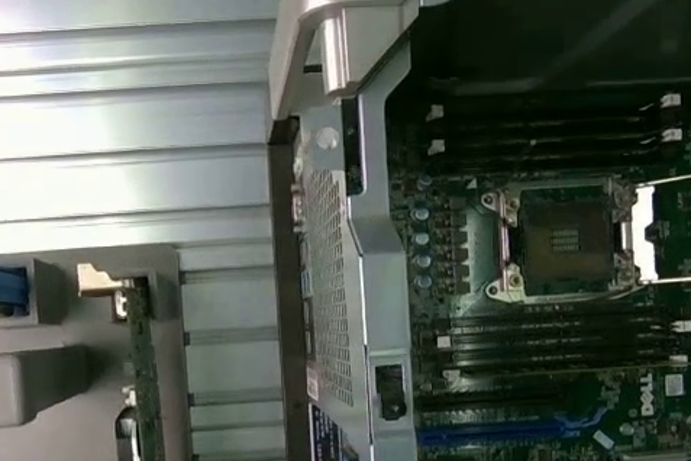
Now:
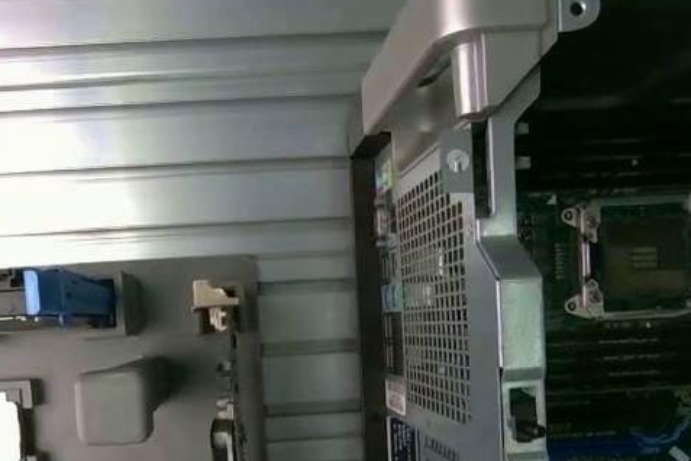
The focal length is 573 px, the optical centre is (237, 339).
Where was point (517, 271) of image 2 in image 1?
[381, 247]
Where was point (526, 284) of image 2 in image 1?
[389, 260]
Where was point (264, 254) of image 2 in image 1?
[187, 242]
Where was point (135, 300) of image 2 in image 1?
[58, 290]
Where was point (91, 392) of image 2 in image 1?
out of view
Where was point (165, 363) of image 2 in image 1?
[88, 351]
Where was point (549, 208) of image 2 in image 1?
[469, 191]
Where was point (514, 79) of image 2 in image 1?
[377, 54]
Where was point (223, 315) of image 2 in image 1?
[124, 301]
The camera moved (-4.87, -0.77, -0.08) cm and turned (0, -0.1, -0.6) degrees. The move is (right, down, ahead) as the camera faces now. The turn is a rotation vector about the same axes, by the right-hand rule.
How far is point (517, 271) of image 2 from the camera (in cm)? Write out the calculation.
Match in image 1: (381, 247)
Lens distortion: small
With the camera's turn undone = (381, 247) rotated by (0, 0.1, 0.6) degrees = (383, 248)
Parallax in x = 383 − 517 = -134 px
Pixels from centre = 383 − 237 = 146 px
Depth = (focal length × move right − pixels from centre × move ahead) / parallax = (573 × (-4.87) − 146 × (-0.08)) / (-134) = (-2790.51 − (-11.68)) / (-134) = -2778.83 / (-134) = 20.7 cm
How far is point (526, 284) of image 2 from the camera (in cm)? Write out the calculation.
Match in image 1: (389, 260)
Lens distortion: small
With the camera's turn undone = (389, 260) rotated by (0, 0.1, 0.6) degrees = (391, 262)
Parallax in x = 391 − 526 = -135 px
Pixels from centre = 391 − 237 = 154 px
Depth = (focal length × move right − pixels from centre × move ahead) / parallax = (573 × (-4.87) − 154 × (-0.08)) / (-135) = (-2790.51 − (-12.32)) / (-135) = -2778.19 / (-135) = 20.6 cm
